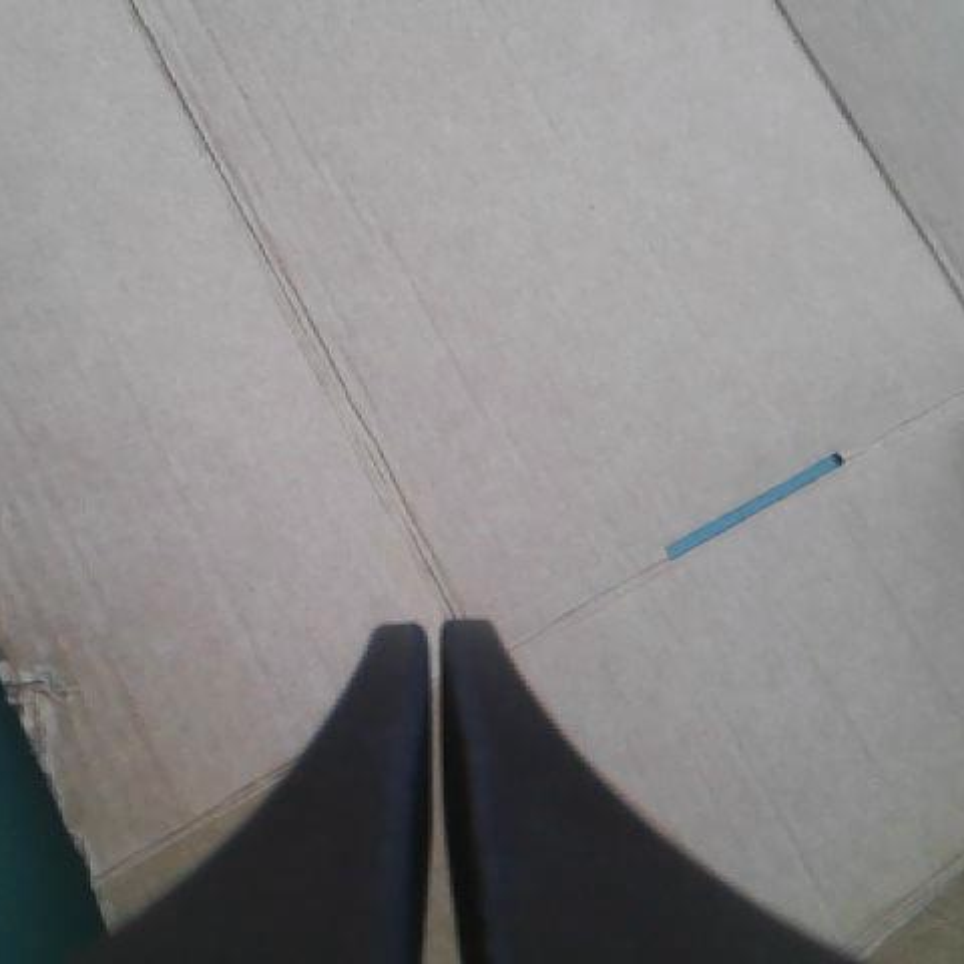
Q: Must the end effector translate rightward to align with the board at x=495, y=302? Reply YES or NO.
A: YES
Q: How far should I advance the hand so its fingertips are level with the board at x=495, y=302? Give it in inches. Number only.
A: 6.6
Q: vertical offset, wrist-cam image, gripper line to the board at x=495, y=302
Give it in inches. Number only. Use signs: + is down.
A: -0.3
